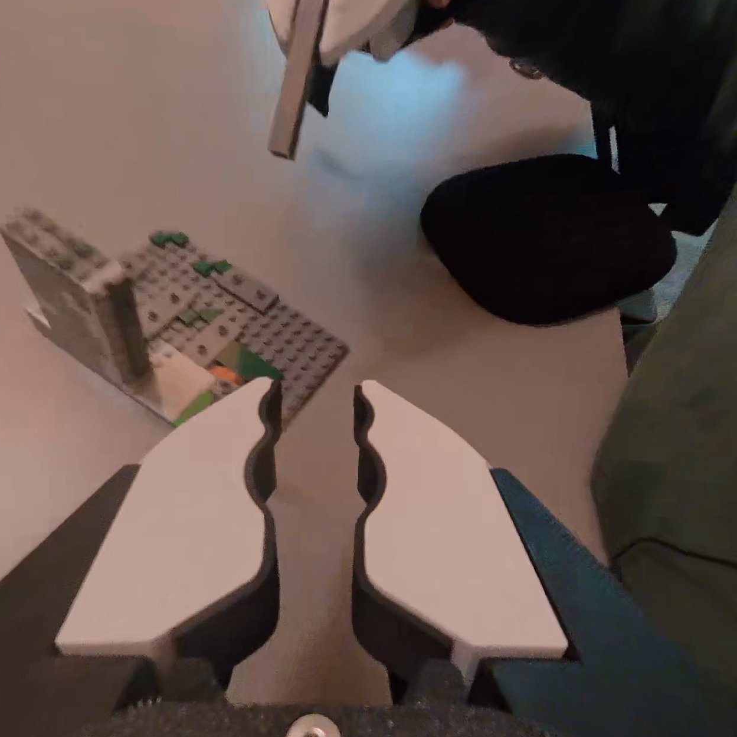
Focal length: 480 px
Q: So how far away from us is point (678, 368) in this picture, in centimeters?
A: 24.7 cm
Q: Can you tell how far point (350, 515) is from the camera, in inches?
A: 8.6 in
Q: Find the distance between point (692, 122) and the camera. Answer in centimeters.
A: 35.7 cm
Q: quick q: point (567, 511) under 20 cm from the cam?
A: No
